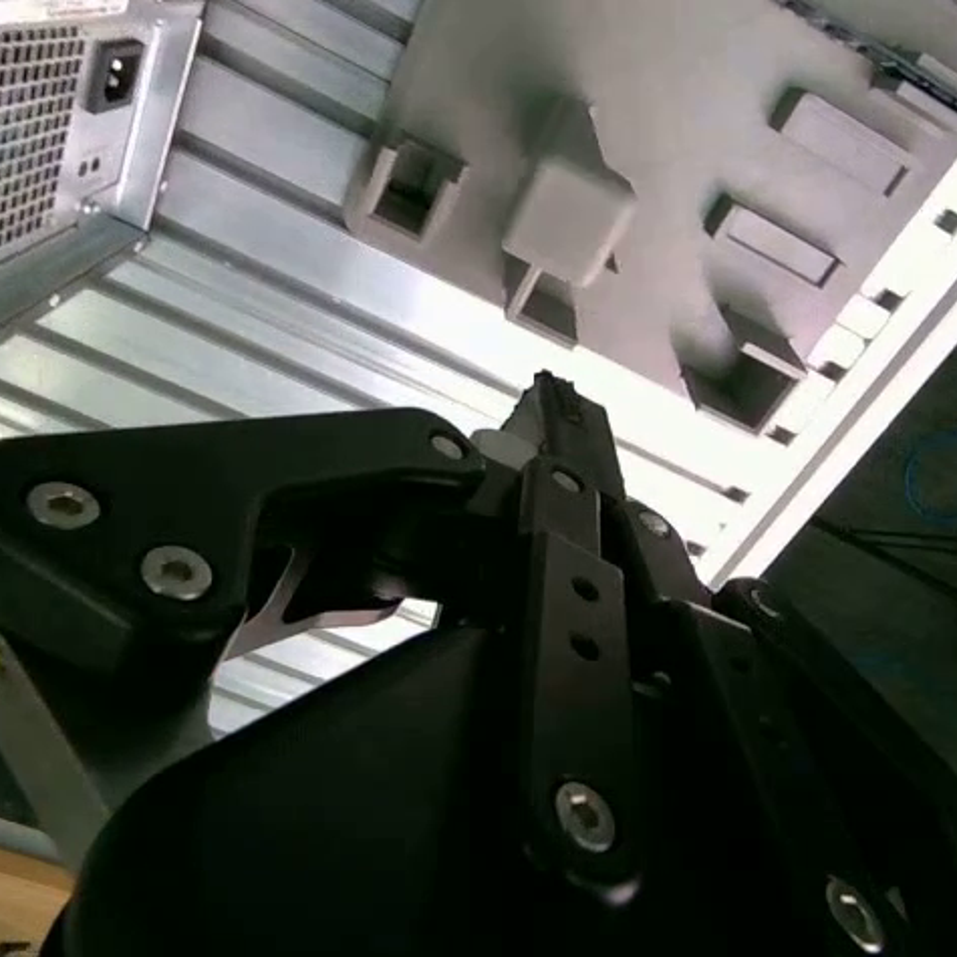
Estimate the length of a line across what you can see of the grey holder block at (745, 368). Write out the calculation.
Physical size ≈ 4.3 cm
Endpoints: (718, 413), (771, 329)
Size in pixels = √((771 - 718)² + (413 - 329)²) = 99 px
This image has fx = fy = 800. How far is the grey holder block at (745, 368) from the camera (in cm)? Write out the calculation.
Depth = focal length · physical size / size in pixels = 800 · 4.3 / 99 = 34.7 cm
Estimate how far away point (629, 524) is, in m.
0.128
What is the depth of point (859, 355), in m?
0.376
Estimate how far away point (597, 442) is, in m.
0.150
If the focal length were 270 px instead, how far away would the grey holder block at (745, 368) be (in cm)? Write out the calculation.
Depth = focal length · physical size / size in pixels = 270 · 4.3 / 99 = 11.7 cm
